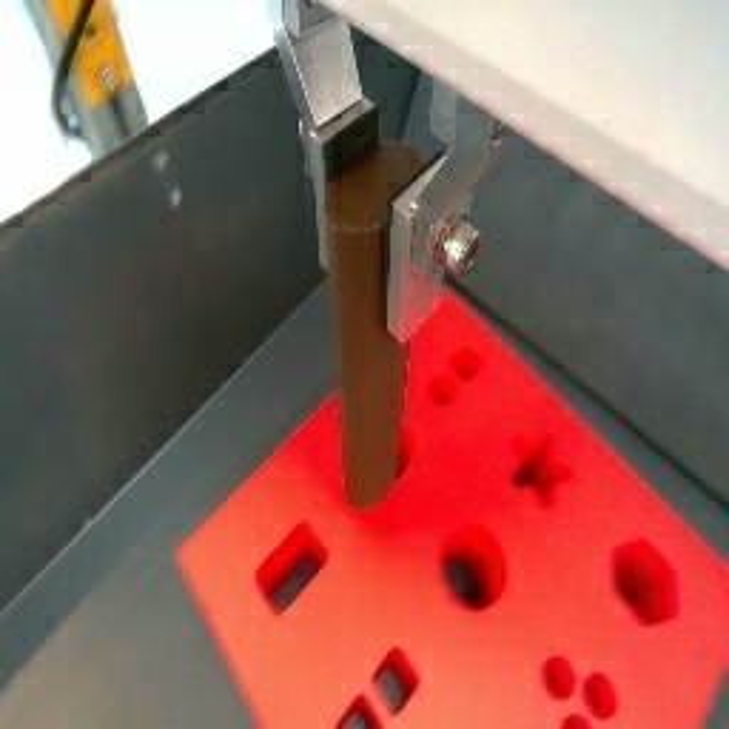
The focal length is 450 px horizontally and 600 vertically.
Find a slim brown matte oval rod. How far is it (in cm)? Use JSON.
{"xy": [371, 363], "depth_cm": 15.7}
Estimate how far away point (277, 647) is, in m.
0.228
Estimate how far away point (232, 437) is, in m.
0.337
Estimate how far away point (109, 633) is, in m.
0.275
